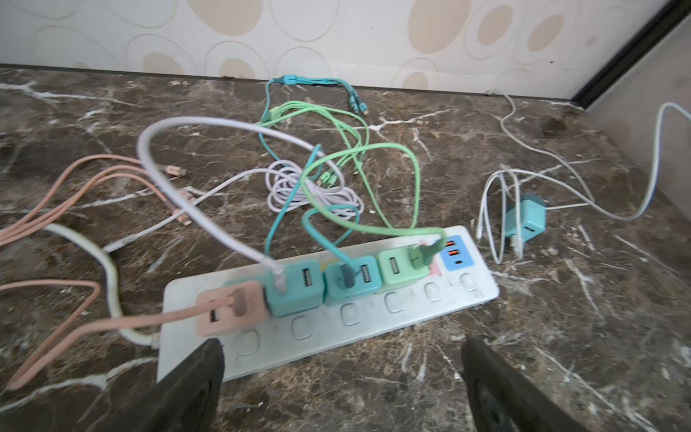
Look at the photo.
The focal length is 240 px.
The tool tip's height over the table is fourteen centimetres.
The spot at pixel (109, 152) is zero centimetres above the table.
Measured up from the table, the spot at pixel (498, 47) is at six centimetres.
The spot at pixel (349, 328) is three centimetres above the table.
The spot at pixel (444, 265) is three centimetres above the table.
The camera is twenty-four centimetres above the table.
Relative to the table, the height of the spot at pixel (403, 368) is zero centimetres.
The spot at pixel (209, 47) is two centimetres above the table.
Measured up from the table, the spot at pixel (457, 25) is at nine centimetres.
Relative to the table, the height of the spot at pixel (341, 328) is three centimetres.
